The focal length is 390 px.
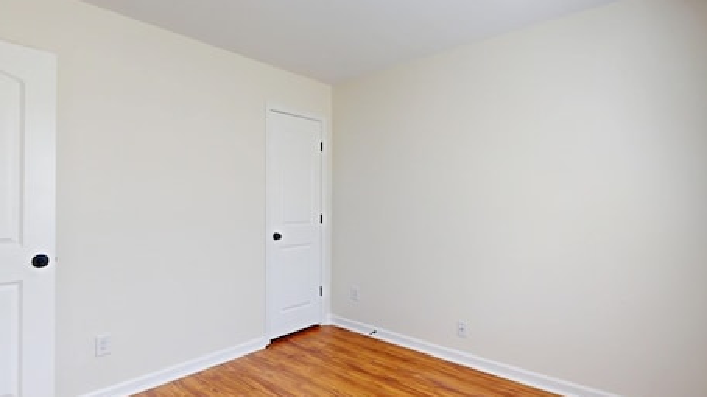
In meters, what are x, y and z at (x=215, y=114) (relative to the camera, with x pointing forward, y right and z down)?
(3.01, -1.06, -0.65)

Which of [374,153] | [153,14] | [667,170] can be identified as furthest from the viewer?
[374,153]

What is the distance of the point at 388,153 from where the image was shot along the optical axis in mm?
3449

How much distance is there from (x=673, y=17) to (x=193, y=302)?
3493 millimetres

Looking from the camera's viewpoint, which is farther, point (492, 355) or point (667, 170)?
point (492, 355)

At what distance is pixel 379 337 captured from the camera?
3.48 m

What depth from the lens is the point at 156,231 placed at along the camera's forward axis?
2667 millimetres

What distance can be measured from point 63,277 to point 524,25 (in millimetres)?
3276

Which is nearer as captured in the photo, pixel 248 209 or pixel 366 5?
pixel 366 5

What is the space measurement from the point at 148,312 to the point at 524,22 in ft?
10.4

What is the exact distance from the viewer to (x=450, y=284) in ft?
9.94

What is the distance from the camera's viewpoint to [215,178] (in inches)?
118

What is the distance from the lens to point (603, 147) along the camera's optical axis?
231cm

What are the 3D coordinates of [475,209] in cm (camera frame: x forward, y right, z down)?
(289, 92, 8)

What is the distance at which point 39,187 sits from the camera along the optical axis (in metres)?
2.09

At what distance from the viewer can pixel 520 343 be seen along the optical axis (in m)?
2.65

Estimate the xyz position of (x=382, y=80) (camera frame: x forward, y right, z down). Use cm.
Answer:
(350, 27, -107)

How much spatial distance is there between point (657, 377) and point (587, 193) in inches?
42.7

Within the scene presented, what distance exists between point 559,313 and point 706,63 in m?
1.61

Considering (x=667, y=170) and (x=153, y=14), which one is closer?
(x=667, y=170)

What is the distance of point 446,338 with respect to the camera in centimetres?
305

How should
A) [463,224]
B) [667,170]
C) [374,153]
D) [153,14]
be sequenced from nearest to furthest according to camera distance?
1. [667,170]
2. [153,14]
3. [463,224]
4. [374,153]

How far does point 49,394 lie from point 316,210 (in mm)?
2344
